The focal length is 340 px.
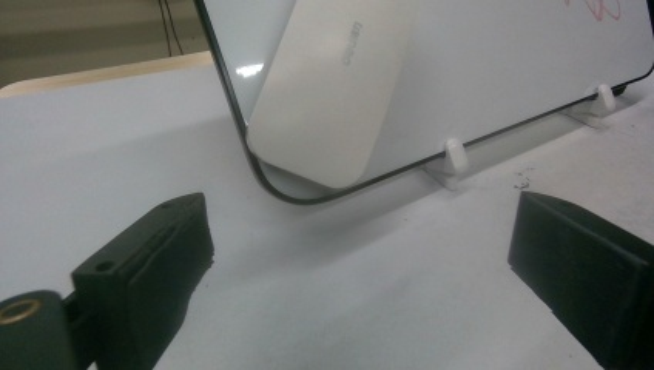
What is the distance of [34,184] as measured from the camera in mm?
233

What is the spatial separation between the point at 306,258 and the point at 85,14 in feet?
4.283

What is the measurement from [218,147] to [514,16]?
0.243 m

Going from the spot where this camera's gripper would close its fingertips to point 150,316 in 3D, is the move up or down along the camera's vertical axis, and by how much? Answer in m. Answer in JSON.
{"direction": "down", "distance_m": 0.018}

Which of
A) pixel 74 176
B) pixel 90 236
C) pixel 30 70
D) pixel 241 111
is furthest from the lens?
pixel 30 70

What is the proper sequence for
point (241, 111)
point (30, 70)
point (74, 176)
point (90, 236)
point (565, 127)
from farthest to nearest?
point (30, 70), point (565, 127), point (74, 176), point (90, 236), point (241, 111)

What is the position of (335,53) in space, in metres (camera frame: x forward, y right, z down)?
(0.159, 0.004, -0.063)

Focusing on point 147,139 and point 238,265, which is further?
point 147,139

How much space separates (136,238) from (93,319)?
0.017m

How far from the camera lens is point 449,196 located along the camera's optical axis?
0.228 meters

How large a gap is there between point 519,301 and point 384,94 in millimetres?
129

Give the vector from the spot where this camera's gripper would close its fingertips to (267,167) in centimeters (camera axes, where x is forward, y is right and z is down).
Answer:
(5.8, -4.0, -1.7)

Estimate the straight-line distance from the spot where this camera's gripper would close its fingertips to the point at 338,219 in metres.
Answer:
0.100

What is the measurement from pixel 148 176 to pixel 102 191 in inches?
1.20

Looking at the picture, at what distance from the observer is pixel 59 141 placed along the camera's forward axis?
0.885 feet

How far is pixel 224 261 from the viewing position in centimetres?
19.1

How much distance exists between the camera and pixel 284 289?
0.588ft

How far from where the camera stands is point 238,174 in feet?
0.797

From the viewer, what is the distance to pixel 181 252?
76 mm

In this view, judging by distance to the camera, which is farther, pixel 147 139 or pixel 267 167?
pixel 147 139

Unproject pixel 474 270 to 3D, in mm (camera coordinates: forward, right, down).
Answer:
(187, 83, 48)

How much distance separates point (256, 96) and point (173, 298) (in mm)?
122

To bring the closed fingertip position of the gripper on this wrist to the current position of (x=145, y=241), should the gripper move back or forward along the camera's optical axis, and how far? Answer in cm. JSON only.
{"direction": "back", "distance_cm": 4.5}

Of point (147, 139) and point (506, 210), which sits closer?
point (506, 210)

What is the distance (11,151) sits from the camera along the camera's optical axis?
0.847 feet

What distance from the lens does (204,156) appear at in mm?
258

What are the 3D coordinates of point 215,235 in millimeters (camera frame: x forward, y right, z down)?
(204, -68, 30)
